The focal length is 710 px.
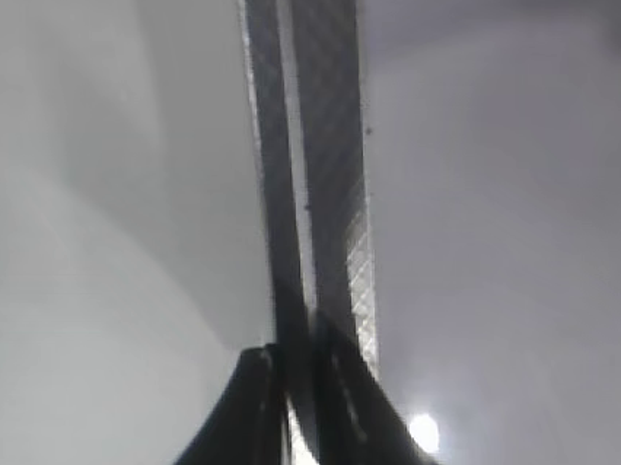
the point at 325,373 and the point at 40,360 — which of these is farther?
the point at 40,360

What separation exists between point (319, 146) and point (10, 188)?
0.060 m

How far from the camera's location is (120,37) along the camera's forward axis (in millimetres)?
122

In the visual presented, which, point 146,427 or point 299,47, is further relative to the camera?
point 146,427

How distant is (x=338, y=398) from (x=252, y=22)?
0.056 m

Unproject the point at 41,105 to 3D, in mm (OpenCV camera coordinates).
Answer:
(-48, -23, 126)

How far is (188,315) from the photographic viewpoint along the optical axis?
0.145 metres

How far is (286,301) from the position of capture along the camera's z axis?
0.403 feet

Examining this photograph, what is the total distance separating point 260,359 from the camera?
0.111 m

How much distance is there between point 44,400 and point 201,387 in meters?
0.033

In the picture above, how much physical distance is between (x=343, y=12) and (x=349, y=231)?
35mm

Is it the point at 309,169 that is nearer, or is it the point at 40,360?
the point at 309,169

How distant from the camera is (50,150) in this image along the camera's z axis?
129mm

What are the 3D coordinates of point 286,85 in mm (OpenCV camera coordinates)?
(-4, -23, 109)

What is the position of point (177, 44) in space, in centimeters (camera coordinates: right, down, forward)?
(-2.3, -3.3, 12.3)

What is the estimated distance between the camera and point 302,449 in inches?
5.24

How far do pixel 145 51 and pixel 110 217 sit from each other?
0.032 metres

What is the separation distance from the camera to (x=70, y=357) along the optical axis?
14.7 cm

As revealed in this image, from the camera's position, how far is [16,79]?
12.4cm

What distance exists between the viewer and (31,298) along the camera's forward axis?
0.141 metres
